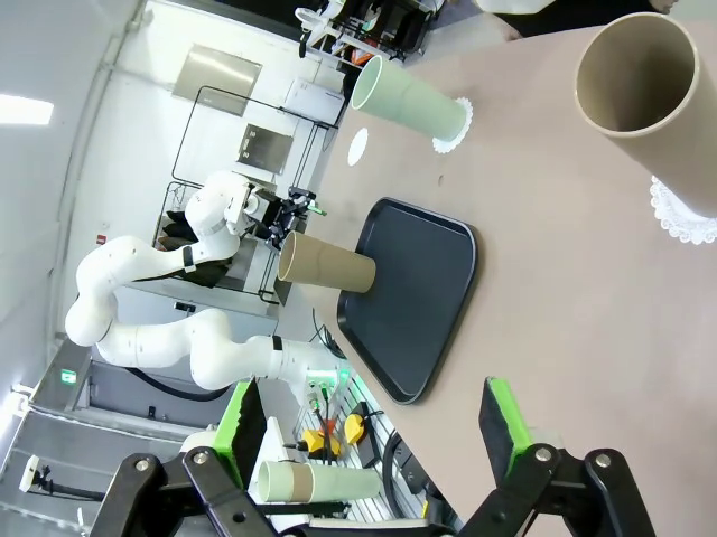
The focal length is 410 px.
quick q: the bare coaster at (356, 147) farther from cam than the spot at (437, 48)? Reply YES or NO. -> NO
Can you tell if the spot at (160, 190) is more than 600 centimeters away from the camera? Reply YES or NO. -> NO
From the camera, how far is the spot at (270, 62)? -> 382.9 centimeters
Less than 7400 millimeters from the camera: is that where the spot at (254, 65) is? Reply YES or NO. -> YES
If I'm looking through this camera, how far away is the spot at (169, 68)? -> 348.9 centimeters
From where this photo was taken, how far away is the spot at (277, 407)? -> 367.0 centimeters
